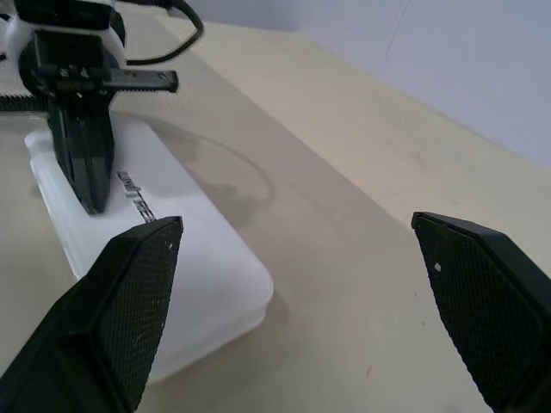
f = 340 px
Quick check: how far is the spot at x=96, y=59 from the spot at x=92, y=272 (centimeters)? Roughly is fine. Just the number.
18

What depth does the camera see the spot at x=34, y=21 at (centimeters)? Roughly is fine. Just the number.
18

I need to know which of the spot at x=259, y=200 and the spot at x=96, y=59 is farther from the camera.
spot at x=259, y=200

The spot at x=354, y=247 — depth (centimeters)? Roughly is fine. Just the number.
27

